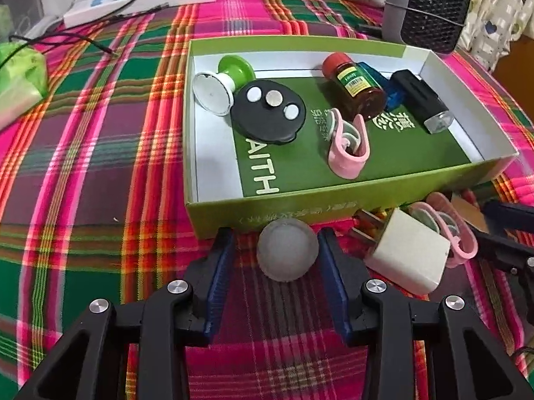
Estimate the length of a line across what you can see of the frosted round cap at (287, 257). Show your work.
Physical span ≈ 3.0 cm
Endpoints: (287, 217), (287, 282)
Span in pixels = 282 - 217 = 65 px
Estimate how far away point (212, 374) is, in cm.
8.9
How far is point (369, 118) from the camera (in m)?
0.190
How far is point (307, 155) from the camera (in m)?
0.166
